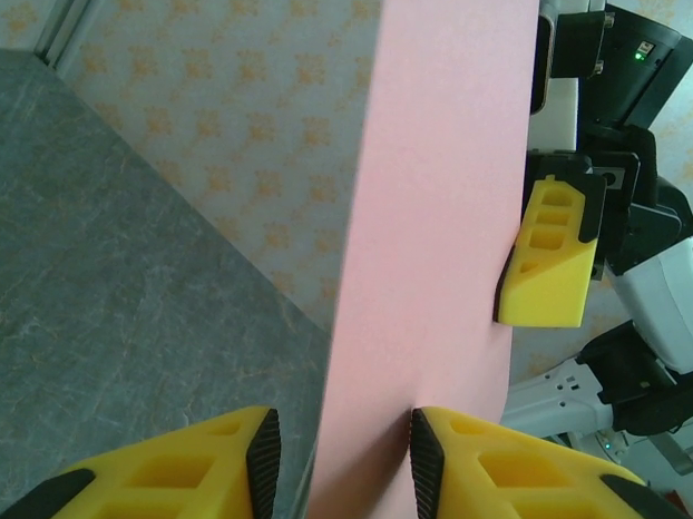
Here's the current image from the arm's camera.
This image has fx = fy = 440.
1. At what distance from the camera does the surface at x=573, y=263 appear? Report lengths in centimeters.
14.6 centimeters
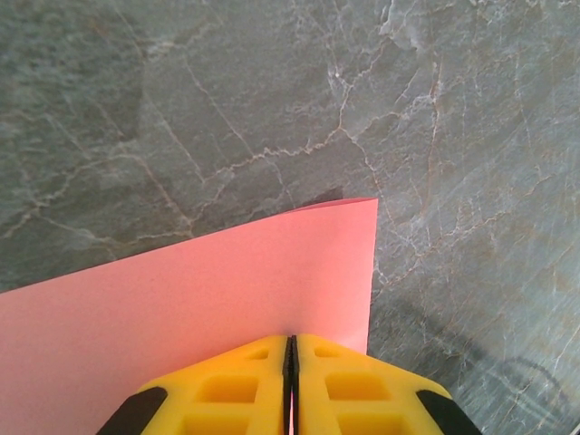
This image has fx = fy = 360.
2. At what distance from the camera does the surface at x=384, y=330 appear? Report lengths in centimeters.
11.5 centimeters
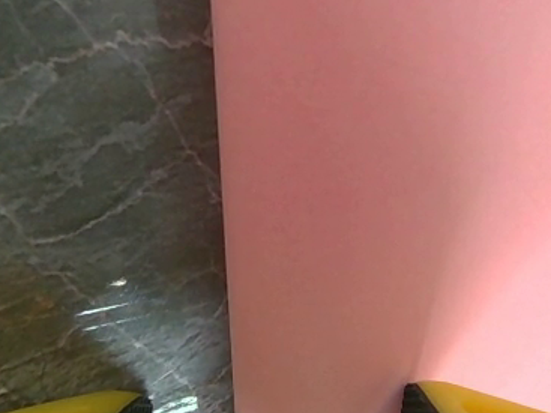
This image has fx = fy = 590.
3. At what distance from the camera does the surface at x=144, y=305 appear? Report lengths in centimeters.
8.3 centimeters
